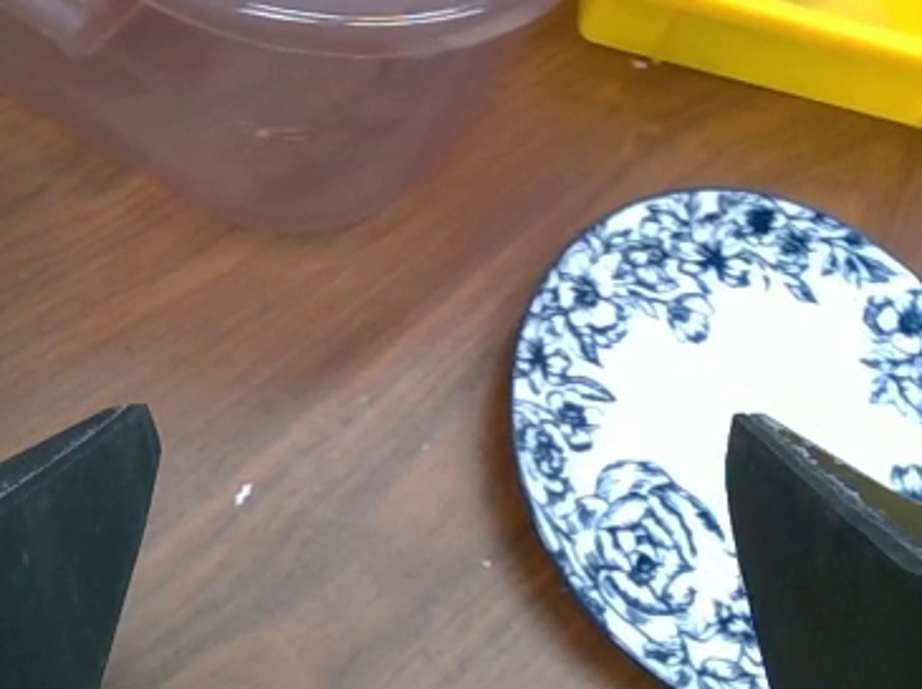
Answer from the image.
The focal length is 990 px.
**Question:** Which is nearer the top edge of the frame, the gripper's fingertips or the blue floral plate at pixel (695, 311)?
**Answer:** The blue floral plate at pixel (695, 311) is closer to the top edge than the gripper's fingertips.

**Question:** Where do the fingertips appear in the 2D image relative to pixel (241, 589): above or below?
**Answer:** In the 2D image, the fingertips are above pixel (241, 589).

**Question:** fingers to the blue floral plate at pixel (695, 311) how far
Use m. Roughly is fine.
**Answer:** 0.28 meters from the fingertips.

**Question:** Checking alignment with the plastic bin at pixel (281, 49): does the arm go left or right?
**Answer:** Hmm, left.

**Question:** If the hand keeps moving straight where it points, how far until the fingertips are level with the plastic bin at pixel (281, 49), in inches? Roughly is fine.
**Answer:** 5 inches in the pointing direction.

